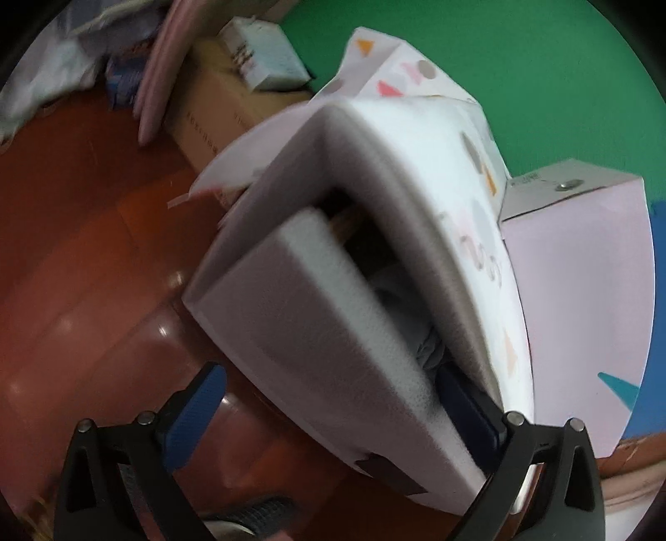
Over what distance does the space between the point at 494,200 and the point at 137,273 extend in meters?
0.53

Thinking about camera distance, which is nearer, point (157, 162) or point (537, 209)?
point (537, 209)

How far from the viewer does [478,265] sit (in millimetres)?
96

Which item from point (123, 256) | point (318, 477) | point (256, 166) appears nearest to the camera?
point (256, 166)

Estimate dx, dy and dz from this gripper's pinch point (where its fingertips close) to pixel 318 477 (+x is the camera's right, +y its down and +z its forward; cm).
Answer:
(-2.8, 44.2, 37.7)

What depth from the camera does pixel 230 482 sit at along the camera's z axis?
38.6cm

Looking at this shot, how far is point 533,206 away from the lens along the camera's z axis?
0.409ft

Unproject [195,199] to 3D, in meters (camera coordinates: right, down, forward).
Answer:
(-0.289, -0.189, 0.473)

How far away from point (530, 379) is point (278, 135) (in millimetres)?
254

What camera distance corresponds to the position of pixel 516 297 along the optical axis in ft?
0.46

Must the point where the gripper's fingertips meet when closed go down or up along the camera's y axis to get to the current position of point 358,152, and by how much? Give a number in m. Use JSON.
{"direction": "up", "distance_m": 0.081}

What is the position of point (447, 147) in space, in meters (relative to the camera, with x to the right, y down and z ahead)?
(0.062, -0.074, 0.111)

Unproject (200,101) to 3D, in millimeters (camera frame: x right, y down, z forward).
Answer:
(-240, -344, 335)

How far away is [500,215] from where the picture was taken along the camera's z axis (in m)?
0.15

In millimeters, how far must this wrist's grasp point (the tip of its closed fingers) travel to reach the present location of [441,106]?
182

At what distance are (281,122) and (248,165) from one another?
40mm

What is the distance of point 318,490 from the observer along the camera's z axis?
497mm

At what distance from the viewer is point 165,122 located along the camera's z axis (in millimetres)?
416

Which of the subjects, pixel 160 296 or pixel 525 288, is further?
pixel 160 296

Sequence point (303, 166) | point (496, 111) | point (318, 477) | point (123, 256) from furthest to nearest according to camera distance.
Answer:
point (318, 477), point (123, 256), point (496, 111), point (303, 166)

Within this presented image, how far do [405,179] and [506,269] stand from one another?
0.10 meters

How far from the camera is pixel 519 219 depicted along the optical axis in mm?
128

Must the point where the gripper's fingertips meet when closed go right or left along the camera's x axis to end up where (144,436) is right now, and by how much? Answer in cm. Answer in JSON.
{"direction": "left", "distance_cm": 5.3}

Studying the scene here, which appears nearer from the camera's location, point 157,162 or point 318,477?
point 157,162

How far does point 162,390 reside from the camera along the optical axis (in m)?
0.36

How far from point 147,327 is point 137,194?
0.893 ft

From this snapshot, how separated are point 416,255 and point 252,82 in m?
0.45
